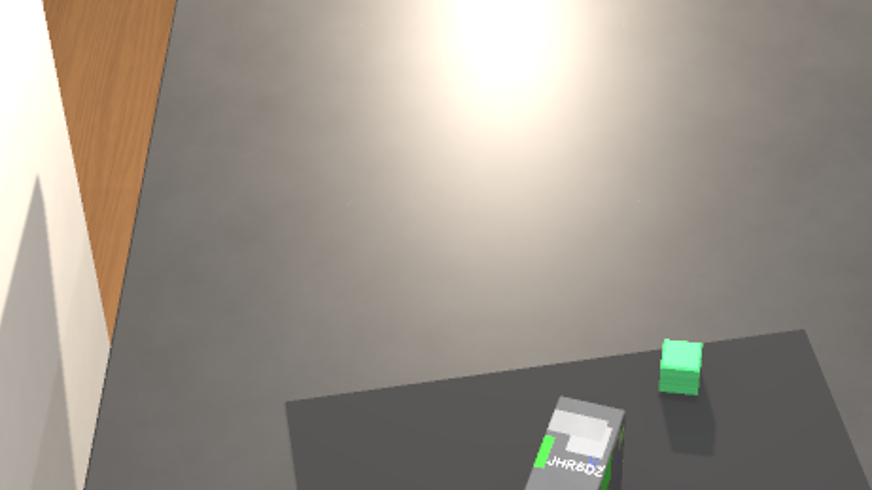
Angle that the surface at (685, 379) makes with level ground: 89 degrees
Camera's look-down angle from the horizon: 44 degrees
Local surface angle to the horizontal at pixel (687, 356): 0 degrees
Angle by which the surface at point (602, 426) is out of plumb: 90 degrees
